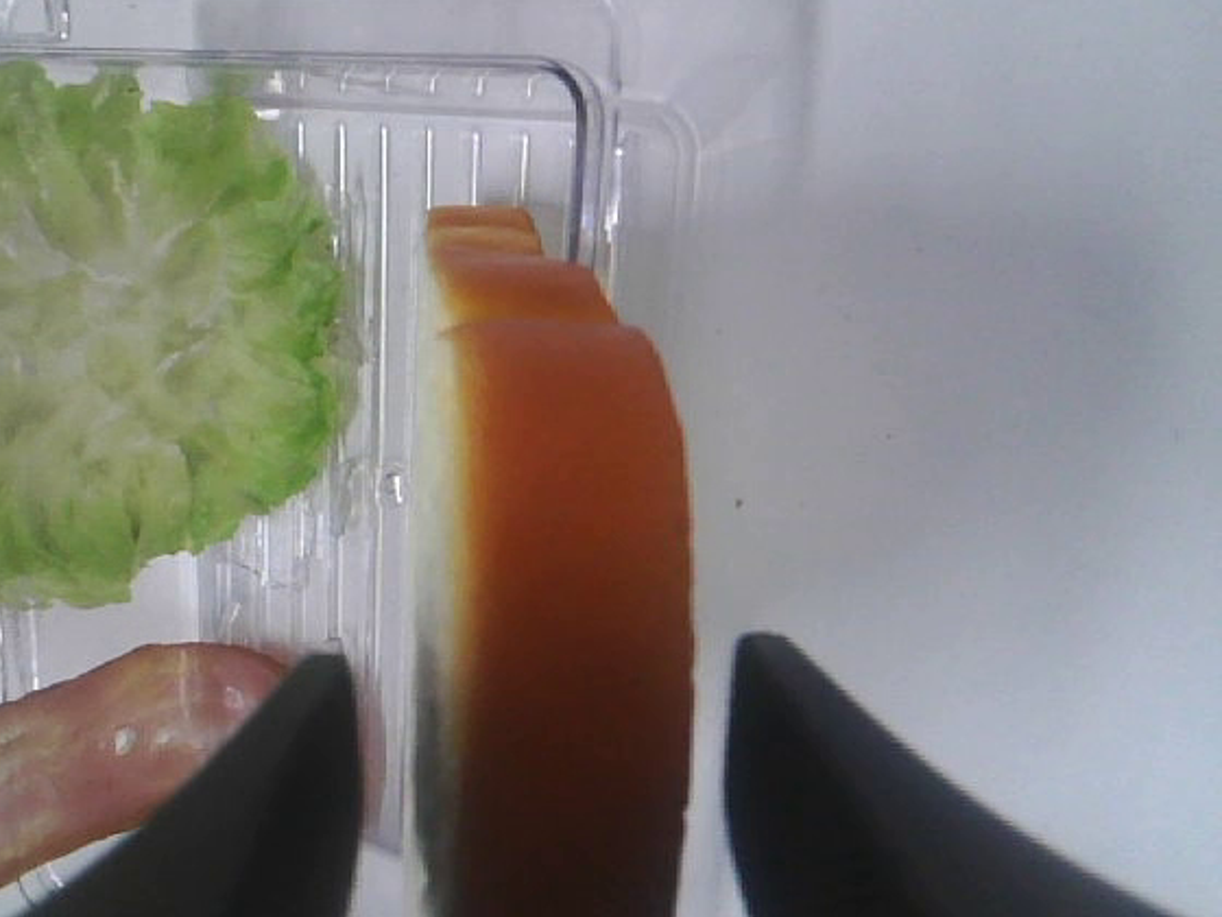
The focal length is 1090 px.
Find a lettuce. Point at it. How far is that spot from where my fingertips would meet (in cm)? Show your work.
Where the fingertips would meet: at (524, 721), depth: about 12.0 cm
Lettuce: at (84, 282), depth: about 22.3 cm
Ahead = object depth - fingertip depth = 22.3 - 12.0 = 10.3 cm
Right of the fingertips: about -9.0 cm
Down from the fingertips: about -6.3 cm
Total distance = sqrt(ahead^2 + right^2 + down^2) = sqrt(10.3^2 + (-9.0)^2 + (-6.3)^2) = 15.1 cm
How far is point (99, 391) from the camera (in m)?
0.231
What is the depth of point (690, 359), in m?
0.208
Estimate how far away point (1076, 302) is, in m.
0.175
